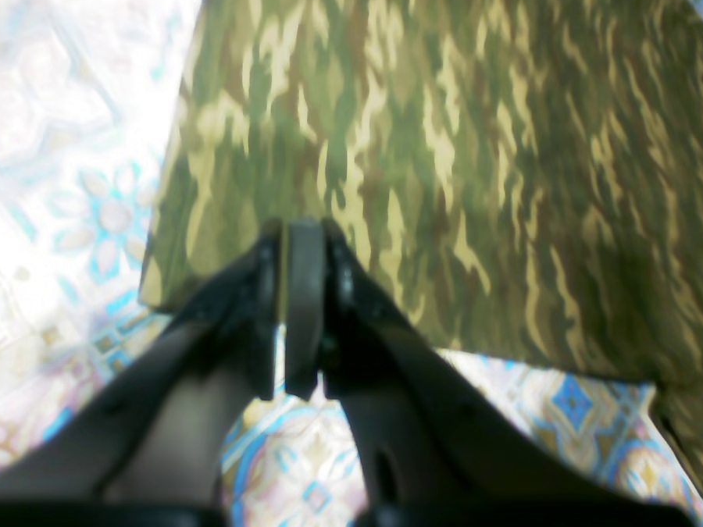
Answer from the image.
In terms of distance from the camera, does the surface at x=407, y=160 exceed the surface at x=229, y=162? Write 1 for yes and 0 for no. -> 1
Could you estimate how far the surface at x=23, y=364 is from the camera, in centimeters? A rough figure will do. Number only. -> 18
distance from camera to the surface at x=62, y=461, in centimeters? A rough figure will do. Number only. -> 5
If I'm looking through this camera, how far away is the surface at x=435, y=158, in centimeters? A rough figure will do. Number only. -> 33
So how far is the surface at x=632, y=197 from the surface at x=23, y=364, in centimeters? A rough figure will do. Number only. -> 48
